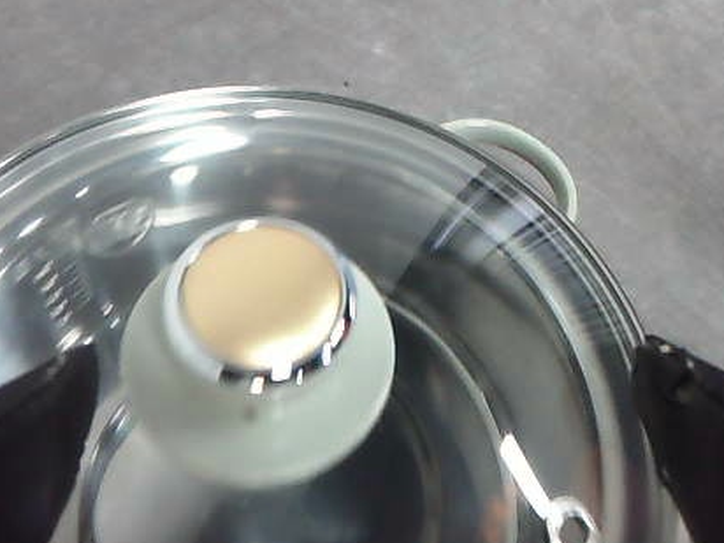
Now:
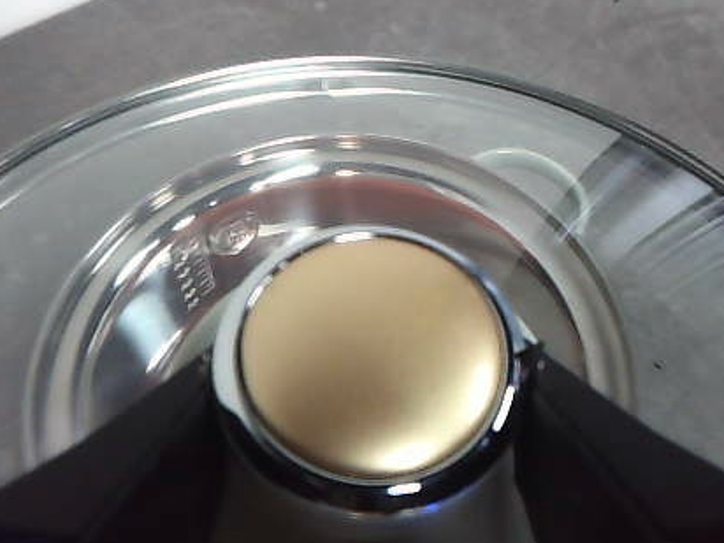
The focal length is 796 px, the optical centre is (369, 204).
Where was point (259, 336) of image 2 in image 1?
moved
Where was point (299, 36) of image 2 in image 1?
out of view
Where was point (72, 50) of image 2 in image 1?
out of view
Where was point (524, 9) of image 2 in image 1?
out of view
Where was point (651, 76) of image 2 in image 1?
[601, 39]
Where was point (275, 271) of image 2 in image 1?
moved
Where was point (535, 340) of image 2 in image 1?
moved
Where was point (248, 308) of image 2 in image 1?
moved
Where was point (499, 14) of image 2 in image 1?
out of view
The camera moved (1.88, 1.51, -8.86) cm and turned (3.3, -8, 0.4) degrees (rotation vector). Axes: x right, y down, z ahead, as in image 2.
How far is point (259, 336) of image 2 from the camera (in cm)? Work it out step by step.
Same point in image 1: it moved, so can't triangulate
Estimated depth ≈ 10.8 cm
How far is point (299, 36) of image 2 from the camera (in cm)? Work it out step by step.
Same point in image 1: out of view, so can't triangulate
Estimated depth ≈ 67.0 cm
